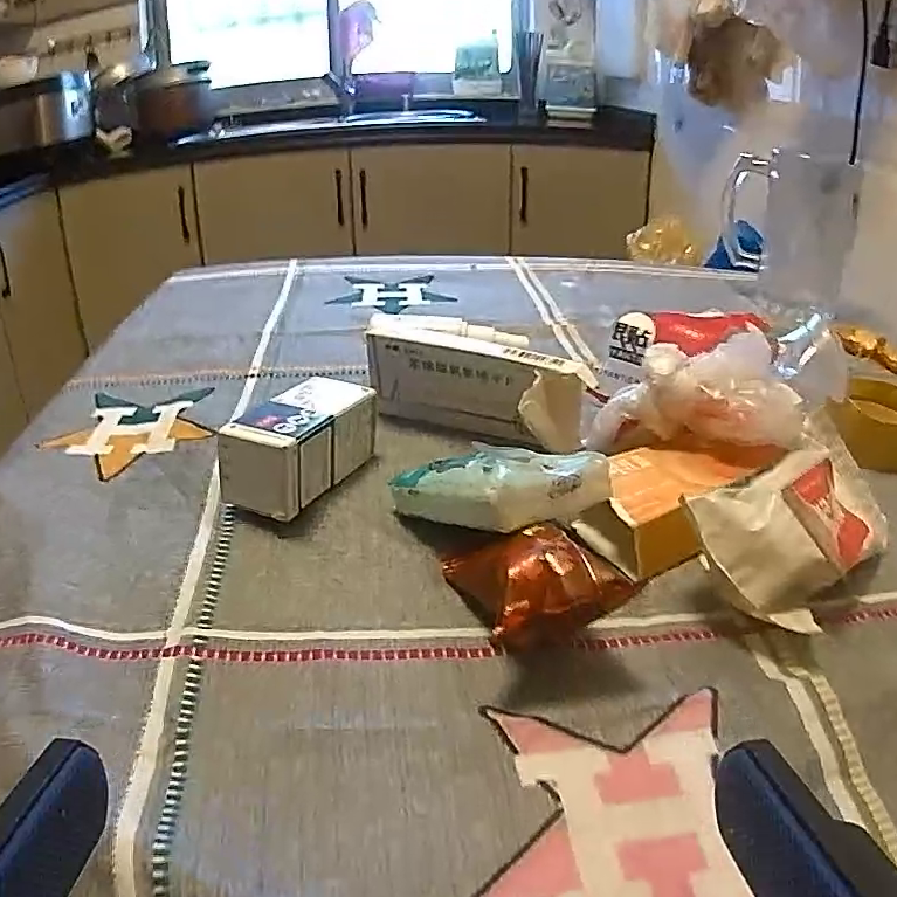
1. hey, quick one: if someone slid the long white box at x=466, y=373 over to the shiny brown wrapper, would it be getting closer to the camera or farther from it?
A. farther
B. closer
B
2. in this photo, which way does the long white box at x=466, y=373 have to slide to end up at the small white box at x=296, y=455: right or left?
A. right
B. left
B
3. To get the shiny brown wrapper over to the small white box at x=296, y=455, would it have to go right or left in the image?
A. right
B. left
B
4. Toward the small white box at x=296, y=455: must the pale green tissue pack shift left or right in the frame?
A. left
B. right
A
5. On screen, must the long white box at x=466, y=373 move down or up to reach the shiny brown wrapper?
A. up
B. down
B
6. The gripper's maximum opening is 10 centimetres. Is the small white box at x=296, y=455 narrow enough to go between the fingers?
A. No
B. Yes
B
